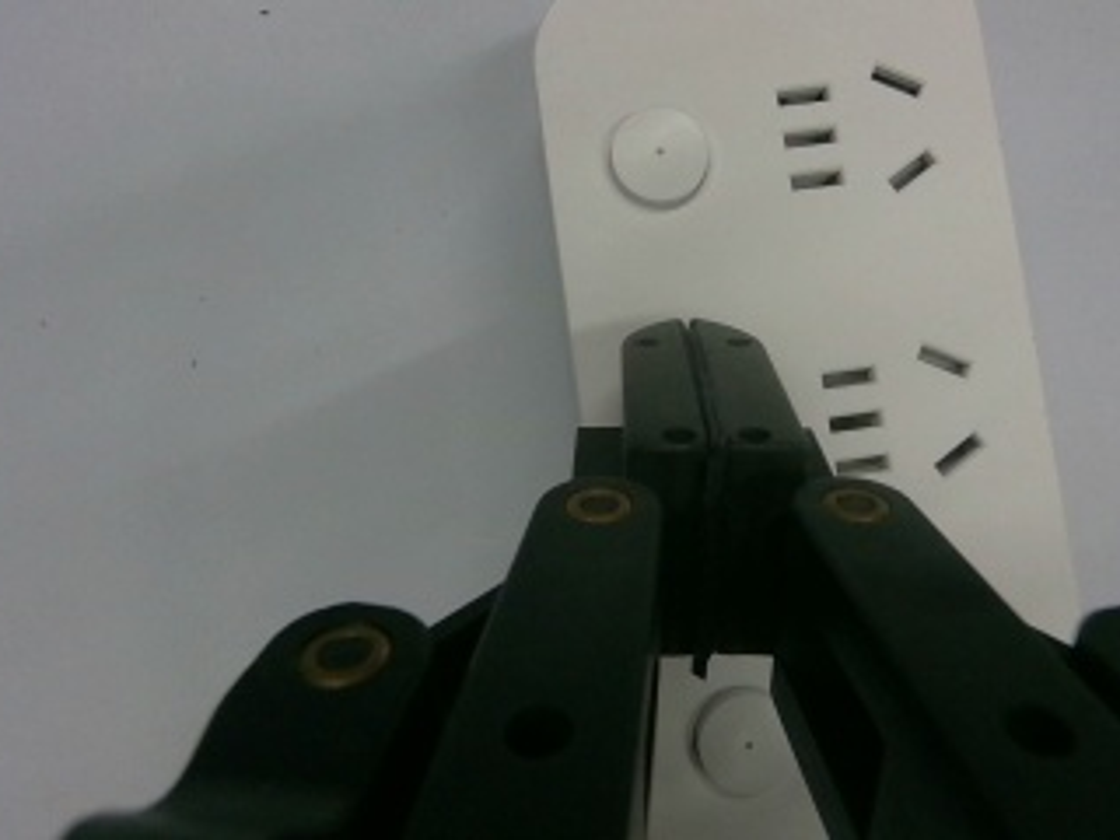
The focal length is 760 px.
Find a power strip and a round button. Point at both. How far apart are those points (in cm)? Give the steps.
Power strip: at (778, 194), depth ≈ 11.2 cm
Round button: at (663, 148), depth ≈ 11.1 cm
Gap in the image plane ≈ 1.8 cm
Depth gap = 11.2 − 11.1 = 0.1 cm
Total distance = √(gap in the image plane² + depth gap²) = √(1.8² + 0.1²) = 1.8 cm
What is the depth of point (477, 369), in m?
0.138
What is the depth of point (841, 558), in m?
0.068
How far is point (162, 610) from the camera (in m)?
0.133
